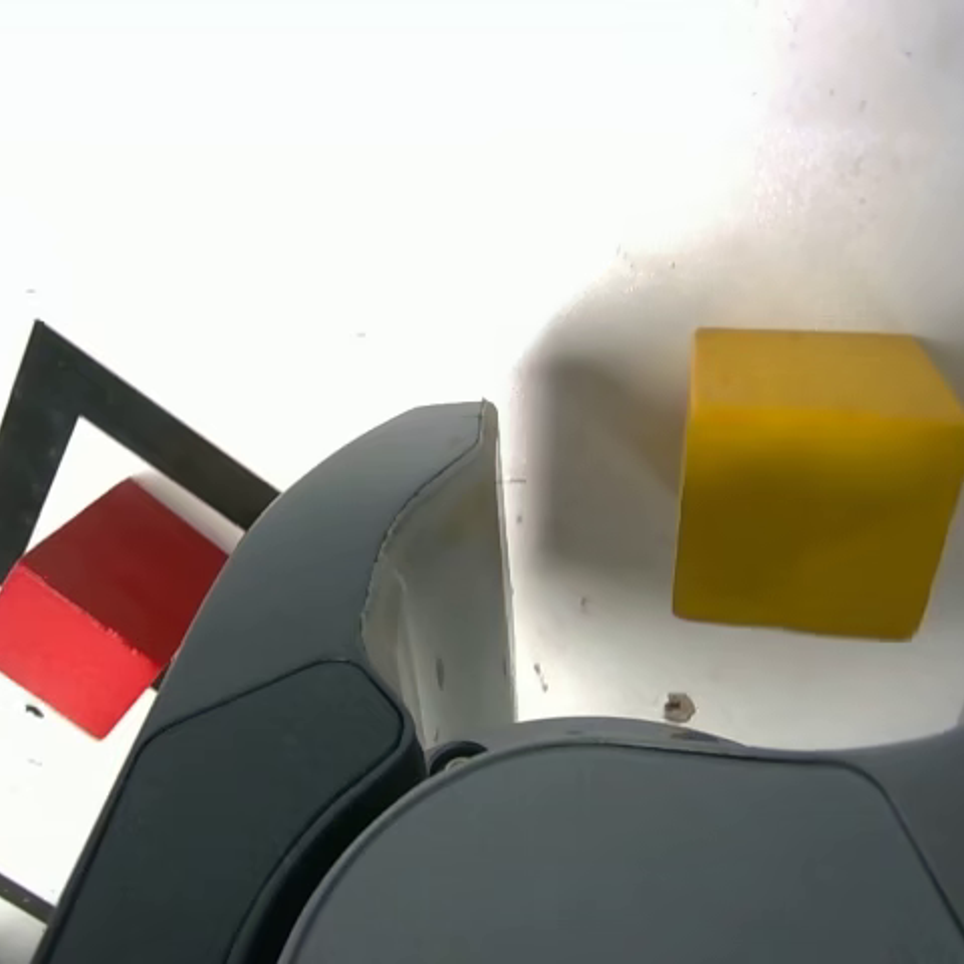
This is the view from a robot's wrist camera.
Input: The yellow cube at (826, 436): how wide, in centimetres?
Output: 4 centimetres
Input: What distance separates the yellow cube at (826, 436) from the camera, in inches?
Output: 5 inches
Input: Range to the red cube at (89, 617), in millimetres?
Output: 177 millimetres
